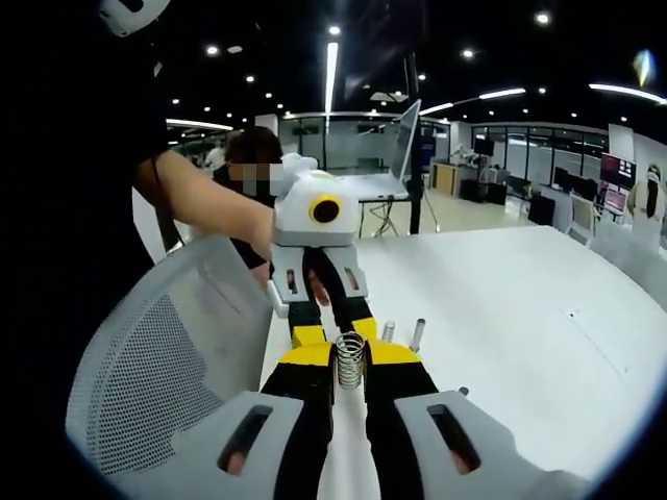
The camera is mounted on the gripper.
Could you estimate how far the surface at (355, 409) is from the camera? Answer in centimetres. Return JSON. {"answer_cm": 20.3}
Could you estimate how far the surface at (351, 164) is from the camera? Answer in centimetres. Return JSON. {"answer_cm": 521.0}
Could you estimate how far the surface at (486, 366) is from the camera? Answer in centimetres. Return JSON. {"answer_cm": 23.0}
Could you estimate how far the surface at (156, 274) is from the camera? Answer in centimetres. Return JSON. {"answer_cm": 19.4}
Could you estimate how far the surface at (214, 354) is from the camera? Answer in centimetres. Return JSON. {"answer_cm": 22.2}
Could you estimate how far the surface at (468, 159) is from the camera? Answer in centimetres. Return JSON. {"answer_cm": 438.6}
